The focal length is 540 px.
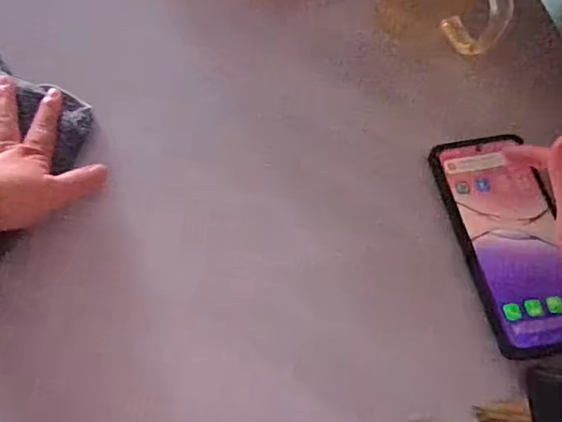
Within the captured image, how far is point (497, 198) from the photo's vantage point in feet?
1.442

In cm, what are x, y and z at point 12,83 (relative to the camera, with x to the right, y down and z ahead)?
(-22.0, -10.4, 40.6)

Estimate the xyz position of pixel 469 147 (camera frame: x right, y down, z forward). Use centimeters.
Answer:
(14.8, -5.2, 45.0)

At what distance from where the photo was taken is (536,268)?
0.422 meters

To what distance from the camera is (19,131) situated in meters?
0.396

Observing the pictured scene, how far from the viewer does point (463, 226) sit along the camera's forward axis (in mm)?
428

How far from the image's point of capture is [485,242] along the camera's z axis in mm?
425

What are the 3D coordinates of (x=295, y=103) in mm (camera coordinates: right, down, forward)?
(12, -103, 504)

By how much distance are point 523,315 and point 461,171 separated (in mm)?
111

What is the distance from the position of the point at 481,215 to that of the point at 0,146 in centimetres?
36.7

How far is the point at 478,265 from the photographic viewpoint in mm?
418

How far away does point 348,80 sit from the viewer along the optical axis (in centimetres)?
49.7

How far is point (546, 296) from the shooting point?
0.416m

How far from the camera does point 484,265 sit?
0.418 m
